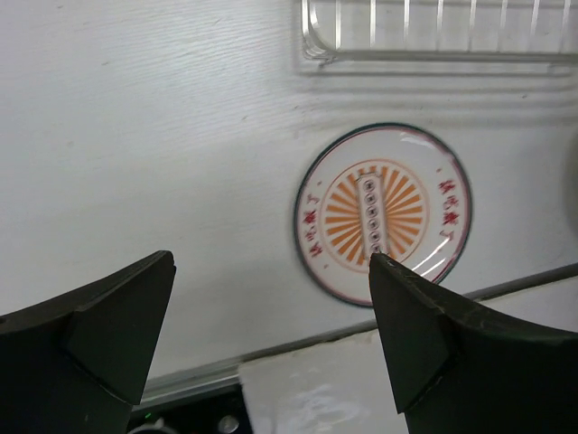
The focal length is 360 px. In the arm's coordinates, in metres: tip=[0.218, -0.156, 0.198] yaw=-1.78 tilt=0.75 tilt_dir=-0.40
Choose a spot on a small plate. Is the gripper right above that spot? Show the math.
Small plate: pixel (382, 213)
Where the gripper would land: (243, 207)
Error right in the picture ~ 0.138 m
Error up in the picture ~ -0.009 m
Picture right, in the arm's axes = (cos(yaw), sin(yaw)) = (cos(-1.78), sin(-1.78)) = (-0.208, -0.978)
Picture up, in the arm's axes = (-sin(yaw), cos(yaw)) = (0.978, -0.208)
Move = error right * picture right + error up * picture up = 0.138 * (-0.208, -0.978) + (-0.009) * (0.978, -0.208) = (-0.038, -0.133) m
Target = tip + move = (0.218, -0.156) + (-0.038, -0.133) = (0.180, -0.289) m
Length of the move = sqrt((-0.038)**2 + (-0.133)**2) = 0.138 m
Lined up (within 0.02 m)? 0.138 >= 0.02, so no
